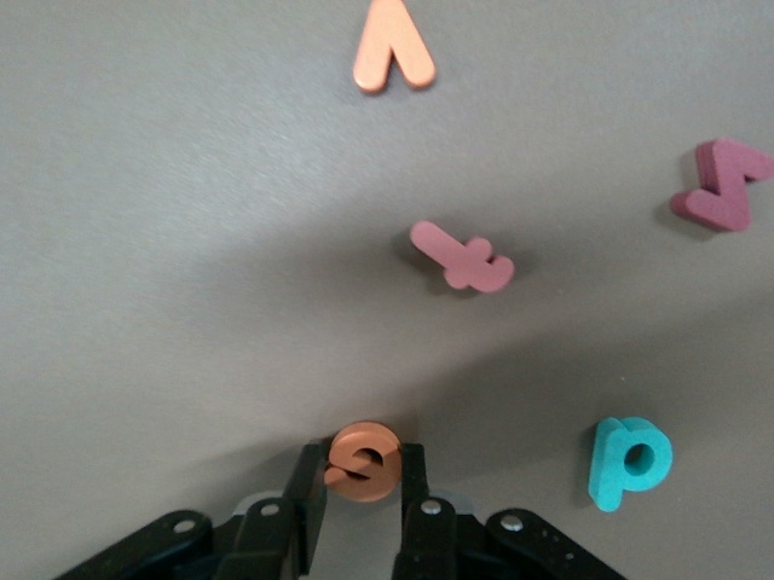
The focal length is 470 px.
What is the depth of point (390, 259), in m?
0.148
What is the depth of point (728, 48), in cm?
14.1
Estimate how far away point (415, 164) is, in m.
0.143
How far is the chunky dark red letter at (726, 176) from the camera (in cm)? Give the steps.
Physical size ≈ 2.7 cm
Endpoints: (703, 225), (743, 144)
Size in the image = √((743 - 703)² + (225 - 144)²) = 90 px
Depth = focal length · physical size / size in the image = 470 · 2.7 / 90 = 14.1 cm
